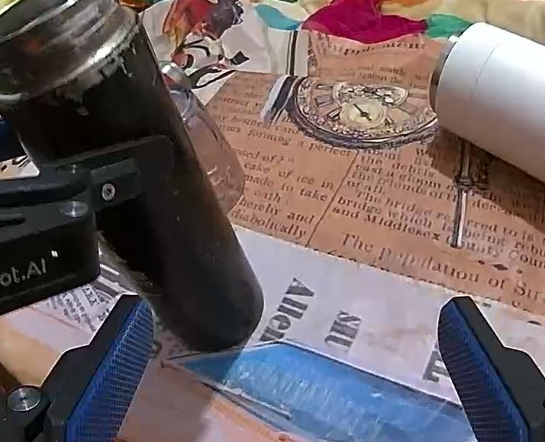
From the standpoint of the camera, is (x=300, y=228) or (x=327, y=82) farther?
(x=327, y=82)

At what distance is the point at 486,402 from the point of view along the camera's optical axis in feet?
0.287

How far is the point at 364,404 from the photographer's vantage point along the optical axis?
23.8cm

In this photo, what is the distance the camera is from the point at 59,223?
99 mm

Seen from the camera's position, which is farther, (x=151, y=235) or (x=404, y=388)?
(x=404, y=388)

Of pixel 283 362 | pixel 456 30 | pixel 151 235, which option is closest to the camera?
pixel 151 235

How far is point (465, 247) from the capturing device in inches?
11.00

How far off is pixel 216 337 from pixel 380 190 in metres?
0.151

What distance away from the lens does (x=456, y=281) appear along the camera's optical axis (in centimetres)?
26.8

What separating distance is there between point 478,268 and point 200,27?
1.650ft

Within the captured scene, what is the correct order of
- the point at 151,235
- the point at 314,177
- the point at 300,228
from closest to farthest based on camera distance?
the point at 151,235
the point at 300,228
the point at 314,177

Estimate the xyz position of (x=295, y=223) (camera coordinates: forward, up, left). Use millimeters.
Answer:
(323, -2, -16)

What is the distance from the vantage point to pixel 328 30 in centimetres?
60.9

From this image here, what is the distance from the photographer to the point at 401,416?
0.229m

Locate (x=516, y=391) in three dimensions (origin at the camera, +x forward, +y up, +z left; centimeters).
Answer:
(8.1, -3.5, -4.8)

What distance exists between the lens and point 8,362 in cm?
30.3

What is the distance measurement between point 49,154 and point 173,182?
50mm

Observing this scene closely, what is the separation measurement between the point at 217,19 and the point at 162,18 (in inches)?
6.03

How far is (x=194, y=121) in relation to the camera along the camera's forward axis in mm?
298

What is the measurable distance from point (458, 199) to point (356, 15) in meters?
0.433

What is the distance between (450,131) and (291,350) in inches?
7.35

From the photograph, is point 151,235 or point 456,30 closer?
point 151,235

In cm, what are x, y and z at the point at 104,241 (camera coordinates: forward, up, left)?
(19.5, -1.0, 7.2)
